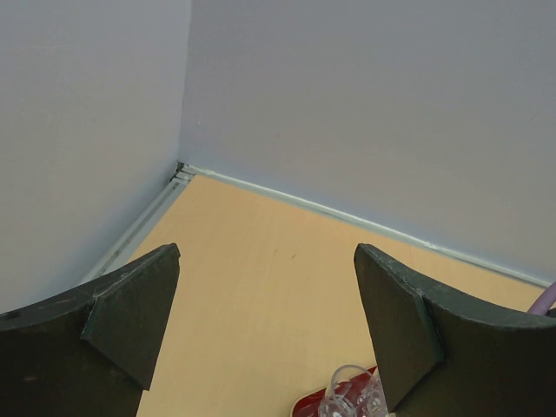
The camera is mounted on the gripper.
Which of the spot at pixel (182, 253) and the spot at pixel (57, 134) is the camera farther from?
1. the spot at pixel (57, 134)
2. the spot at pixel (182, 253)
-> 2
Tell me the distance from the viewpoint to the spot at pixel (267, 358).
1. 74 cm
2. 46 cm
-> 2
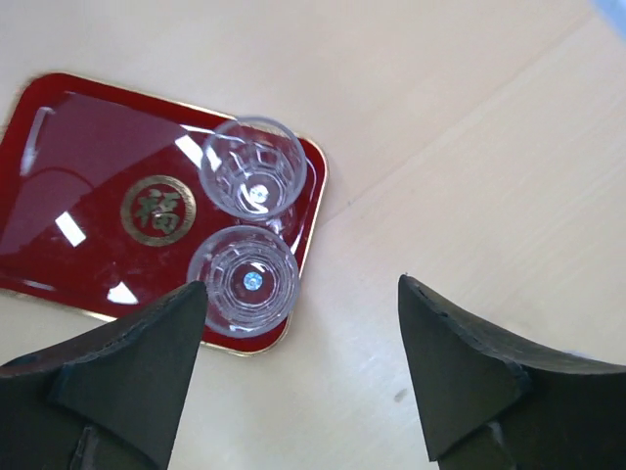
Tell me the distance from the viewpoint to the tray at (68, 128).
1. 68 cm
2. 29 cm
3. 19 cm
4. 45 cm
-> 2
